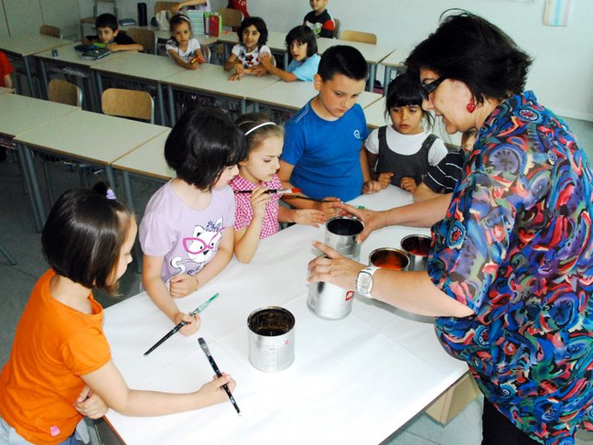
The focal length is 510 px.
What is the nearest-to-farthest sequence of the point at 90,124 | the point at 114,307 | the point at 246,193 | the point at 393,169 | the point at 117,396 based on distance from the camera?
the point at 117,396 < the point at 114,307 < the point at 246,193 < the point at 393,169 < the point at 90,124

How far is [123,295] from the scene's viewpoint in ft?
9.04

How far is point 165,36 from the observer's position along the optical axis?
17.8ft

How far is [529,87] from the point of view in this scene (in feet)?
18.4

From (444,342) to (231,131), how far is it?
2.56 feet

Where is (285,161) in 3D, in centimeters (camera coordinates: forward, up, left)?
(202, 24, 4)

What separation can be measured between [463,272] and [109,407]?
78 centimetres

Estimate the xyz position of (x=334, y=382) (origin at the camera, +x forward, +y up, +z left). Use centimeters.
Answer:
(117, -37, -9)

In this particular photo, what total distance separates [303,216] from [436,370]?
76 centimetres

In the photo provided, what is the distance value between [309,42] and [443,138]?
73.5 inches

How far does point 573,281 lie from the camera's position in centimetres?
97

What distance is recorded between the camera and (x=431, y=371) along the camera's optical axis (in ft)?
4.01

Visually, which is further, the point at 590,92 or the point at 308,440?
the point at 590,92

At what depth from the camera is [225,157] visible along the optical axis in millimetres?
1374

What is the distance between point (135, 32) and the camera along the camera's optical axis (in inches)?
211

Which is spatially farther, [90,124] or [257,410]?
[90,124]

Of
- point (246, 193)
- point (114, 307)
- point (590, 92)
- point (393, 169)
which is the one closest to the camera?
point (114, 307)

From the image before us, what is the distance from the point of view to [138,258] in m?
2.95

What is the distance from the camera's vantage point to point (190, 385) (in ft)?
3.76

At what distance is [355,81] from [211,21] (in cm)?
383

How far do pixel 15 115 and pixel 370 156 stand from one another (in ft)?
7.71

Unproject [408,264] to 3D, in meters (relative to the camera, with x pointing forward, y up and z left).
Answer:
(1.40, -0.12, -0.31)

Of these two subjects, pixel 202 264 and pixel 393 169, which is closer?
pixel 202 264
